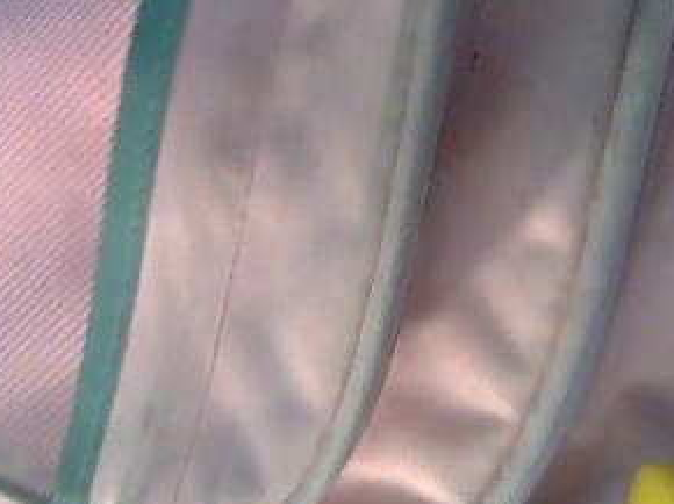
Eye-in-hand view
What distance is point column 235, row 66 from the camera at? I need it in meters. 0.161 m
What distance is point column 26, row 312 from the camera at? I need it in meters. 0.188 m
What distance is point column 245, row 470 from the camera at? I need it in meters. 0.166 m
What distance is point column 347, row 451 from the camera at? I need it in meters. 0.160 m
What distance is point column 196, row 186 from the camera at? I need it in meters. 0.165 m
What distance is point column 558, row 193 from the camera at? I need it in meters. 0.158 m
